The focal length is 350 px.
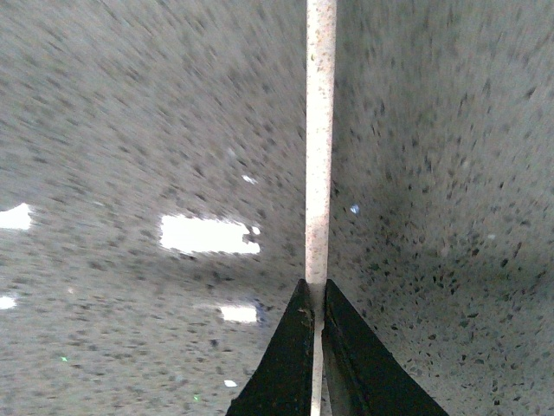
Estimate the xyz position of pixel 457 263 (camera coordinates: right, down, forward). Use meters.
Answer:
(0.061, 0.018, 0.117)

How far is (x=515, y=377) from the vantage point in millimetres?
122

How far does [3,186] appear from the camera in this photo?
12.6 centimetres

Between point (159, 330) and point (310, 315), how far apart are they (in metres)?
0.074

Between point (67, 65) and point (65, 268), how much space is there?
73 mm

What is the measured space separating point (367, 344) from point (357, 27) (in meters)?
0.092

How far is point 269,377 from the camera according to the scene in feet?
0.209

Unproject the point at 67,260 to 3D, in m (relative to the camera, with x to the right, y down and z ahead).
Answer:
(-0.079, 0.018, 0.128)

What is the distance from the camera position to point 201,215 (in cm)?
12.1

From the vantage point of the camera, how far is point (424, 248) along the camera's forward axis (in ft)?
0.383

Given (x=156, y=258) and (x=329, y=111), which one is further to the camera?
(x=156, y=258)

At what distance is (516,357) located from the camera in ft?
0.396

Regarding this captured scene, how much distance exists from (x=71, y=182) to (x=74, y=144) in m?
0.014

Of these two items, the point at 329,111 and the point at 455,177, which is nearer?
the point at 329,111

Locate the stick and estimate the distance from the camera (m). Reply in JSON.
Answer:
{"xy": [318, 147], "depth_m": 0.080}

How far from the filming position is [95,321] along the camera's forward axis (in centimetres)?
13.2

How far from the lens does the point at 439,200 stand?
0.114 m
